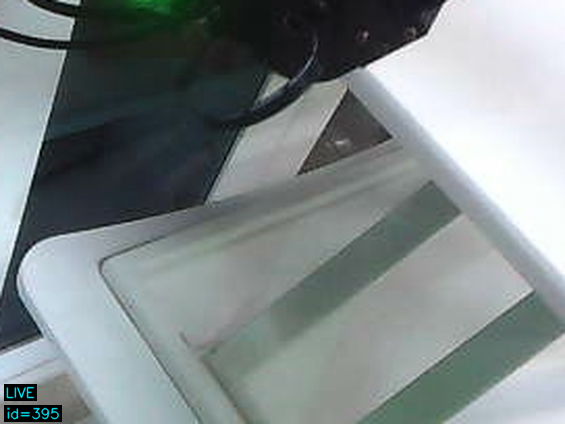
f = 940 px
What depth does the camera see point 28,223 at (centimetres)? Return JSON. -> {"estimate_cm": 82.7}
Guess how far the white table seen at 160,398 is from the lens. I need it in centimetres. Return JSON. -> {"estimate_cm": 74.4}
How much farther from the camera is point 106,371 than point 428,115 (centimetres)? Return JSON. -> {"estimate_cm": 28.6}
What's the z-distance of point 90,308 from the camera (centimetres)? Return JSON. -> {"estimate_cm": 77.2}
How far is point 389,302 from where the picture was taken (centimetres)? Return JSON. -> {"estimate_cm": 88.3}
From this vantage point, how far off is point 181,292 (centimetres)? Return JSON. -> {"estimate_cm": 81.8}
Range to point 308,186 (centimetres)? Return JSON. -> {"estimate_cm": 96.8}
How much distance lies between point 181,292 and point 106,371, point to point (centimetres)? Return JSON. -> {"estimate_cm": 10.9}
